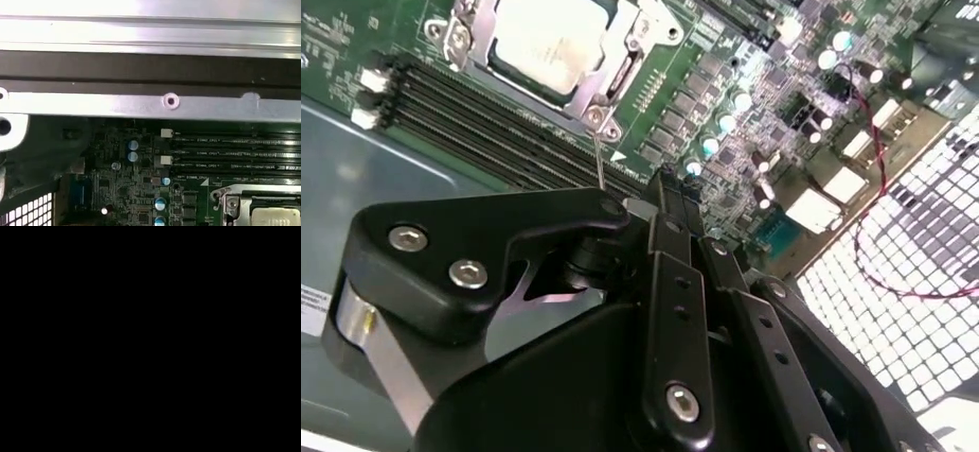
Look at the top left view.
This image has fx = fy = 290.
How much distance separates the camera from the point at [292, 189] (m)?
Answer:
0.214 m.
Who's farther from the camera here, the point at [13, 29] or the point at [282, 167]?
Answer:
The point at [13, 29].
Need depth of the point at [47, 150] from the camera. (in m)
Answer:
0.132 m.
